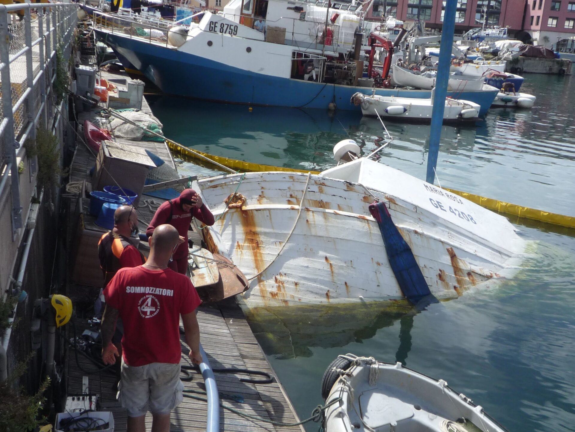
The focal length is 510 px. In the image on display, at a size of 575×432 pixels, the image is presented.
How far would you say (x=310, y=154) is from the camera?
771 inches

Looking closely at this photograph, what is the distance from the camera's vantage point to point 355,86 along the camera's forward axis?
28.4 metres

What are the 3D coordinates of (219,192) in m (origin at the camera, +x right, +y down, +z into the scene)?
(-1.09, -0.37, 8.12)

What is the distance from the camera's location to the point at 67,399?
13.0 ft

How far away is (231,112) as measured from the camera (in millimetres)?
25328

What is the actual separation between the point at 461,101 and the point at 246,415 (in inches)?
1090

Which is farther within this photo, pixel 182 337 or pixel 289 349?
pixel 289 349

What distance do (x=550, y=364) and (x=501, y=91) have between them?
33478 millimetres

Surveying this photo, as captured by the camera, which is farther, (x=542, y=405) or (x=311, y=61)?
(x=311, y=61)

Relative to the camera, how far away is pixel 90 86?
12.8 meters

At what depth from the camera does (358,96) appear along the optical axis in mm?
26891

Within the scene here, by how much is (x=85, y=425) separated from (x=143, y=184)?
4.71 meters

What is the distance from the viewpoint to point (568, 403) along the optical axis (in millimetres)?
6449

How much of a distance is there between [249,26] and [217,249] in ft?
68.5

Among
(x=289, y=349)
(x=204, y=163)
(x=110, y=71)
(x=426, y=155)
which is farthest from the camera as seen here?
(x=110, y=71)

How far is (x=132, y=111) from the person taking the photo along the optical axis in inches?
515

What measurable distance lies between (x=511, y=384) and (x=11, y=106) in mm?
6613

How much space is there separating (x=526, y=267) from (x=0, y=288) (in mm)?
9041

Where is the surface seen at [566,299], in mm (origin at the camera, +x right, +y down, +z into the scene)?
(4931, 1481, 8953)

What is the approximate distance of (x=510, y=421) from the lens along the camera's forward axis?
6.07m

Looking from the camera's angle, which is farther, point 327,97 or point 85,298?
point 327,97

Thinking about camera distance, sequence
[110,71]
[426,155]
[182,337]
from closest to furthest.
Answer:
1. [182,337]
2. [426,155]
3. [110,71]

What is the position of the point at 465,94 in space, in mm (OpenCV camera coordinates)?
(10908, -7404, 31000)
